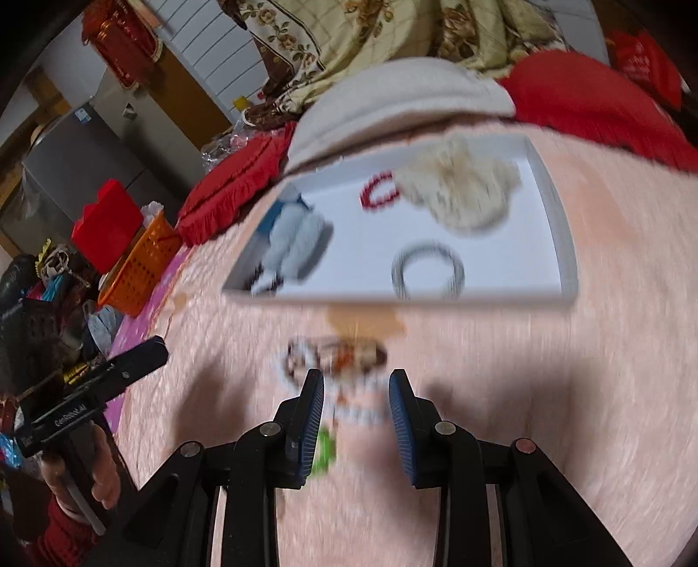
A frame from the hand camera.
The orange basket at <139, 266> appears at a camera distance of 536 millimeters.
Looking through the camera, the spot at <377, 310> is about 213 millimeters away.
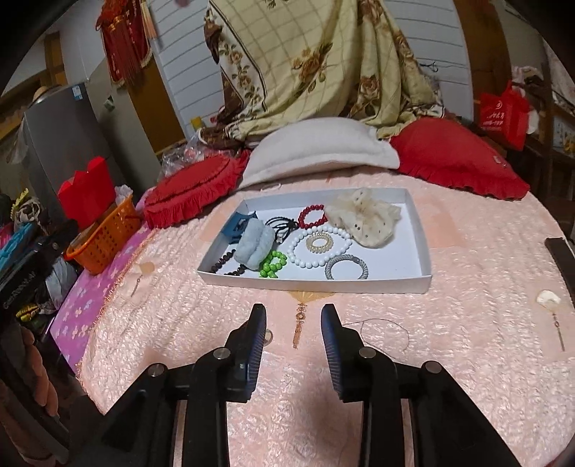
The white tray at <421, 248> appears at a camera distance of 274 millimeters.
Looking through the camera, the cream scrunchie at <363, 216> is about 329 millimeters away.
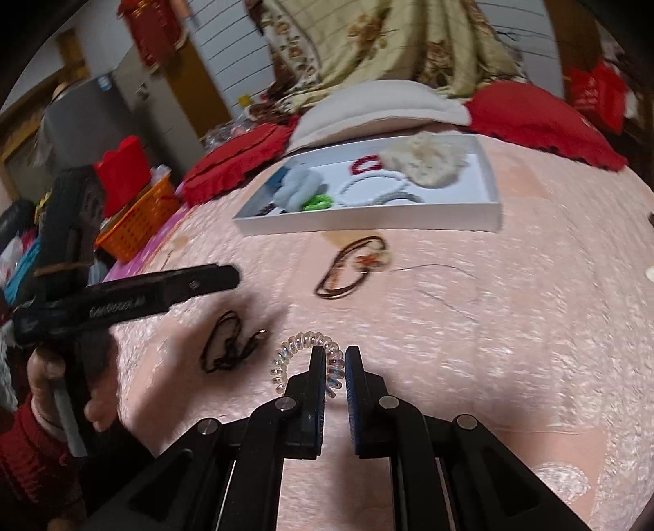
The pendant at <378, 259> appears at a camera distance of 230 millimeters.
Looking through the camera, the spot at <220, 107> is about 1099 millimeters away.
